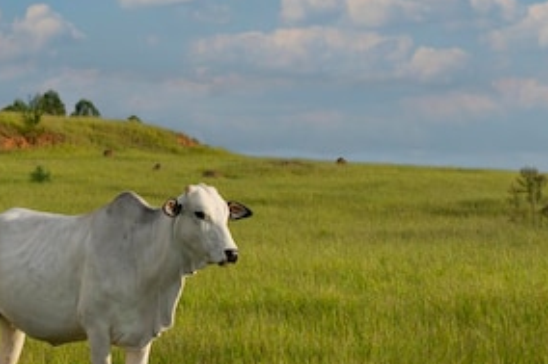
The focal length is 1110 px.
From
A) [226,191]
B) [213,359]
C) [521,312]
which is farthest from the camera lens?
[226,191]

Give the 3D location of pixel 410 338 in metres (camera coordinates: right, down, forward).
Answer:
(1.54, 1.77, 12.57)

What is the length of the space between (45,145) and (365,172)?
30896mm

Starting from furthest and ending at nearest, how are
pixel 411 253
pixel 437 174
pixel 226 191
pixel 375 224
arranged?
pixel 437 174, pixel 226 191, pixel 375 224, pixel 411 253

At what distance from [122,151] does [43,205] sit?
1742 inches

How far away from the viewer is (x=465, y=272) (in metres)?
18.2

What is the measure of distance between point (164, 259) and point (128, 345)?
0.76 m

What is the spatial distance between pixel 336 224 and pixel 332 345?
61.8 ft

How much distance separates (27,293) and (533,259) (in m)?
13.1

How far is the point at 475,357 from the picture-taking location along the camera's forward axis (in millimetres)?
11401

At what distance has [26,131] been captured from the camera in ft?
257

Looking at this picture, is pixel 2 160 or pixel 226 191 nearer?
pixel 226 191

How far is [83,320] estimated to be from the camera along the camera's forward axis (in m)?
8.79

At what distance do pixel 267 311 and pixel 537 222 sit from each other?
58.1ft

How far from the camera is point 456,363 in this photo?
1095 centimetres

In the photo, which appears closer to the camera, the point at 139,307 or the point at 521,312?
the point at 139,307

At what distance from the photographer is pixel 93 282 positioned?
873 cm

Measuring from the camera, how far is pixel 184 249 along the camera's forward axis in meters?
8.62

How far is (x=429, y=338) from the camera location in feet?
41.4

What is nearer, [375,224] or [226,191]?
[375,224]

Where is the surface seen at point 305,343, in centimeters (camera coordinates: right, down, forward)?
(35, 176, 1210)

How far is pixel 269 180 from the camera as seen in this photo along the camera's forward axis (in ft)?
164

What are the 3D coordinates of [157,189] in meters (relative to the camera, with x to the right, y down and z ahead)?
(-4.64, 0.30, 44.36)
